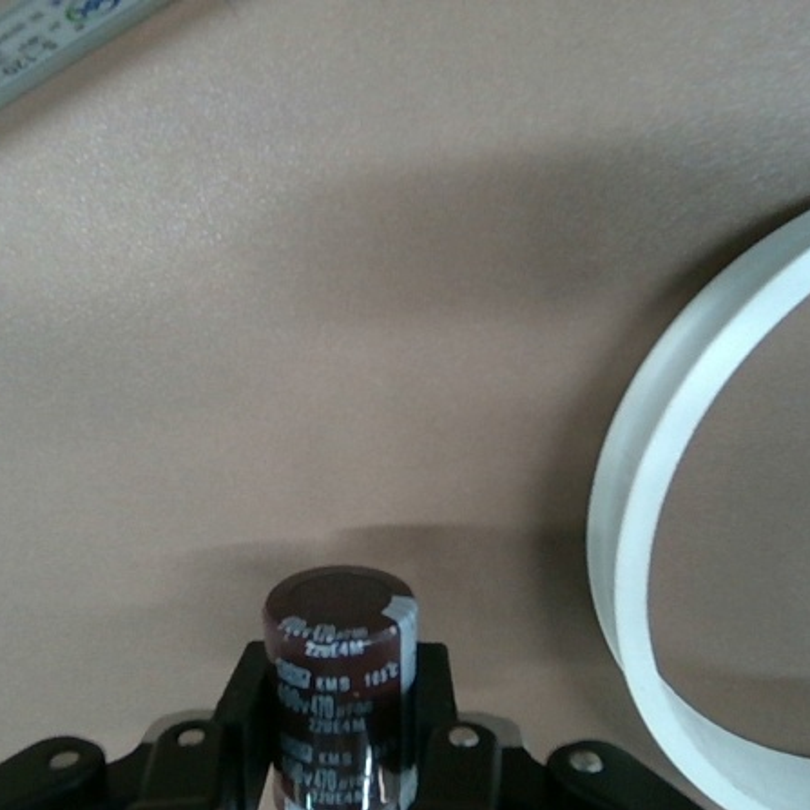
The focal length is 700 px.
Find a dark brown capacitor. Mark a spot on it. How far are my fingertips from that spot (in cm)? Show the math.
Where the fingertips would meet: pixel (344, 708), depth ≈ 16.4 cm
Dark brown capacitor: pixel (336, 698), depth ≈ 12.7 cm
Ahead = object depth - fingertip depth = 12.7 - 16.4 = -3.7 cm
Right of the fingertips ≈ 0.1 cm
Down from the fingertips ≈ -1.6 cm
Total distance = √(ahead² + right² + down²) = √((-3.7)² + 0.1² + (-1.6)²) = 4.0 cm
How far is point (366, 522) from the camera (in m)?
0.17
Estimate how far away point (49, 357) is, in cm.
16.3
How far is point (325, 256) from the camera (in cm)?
15.4
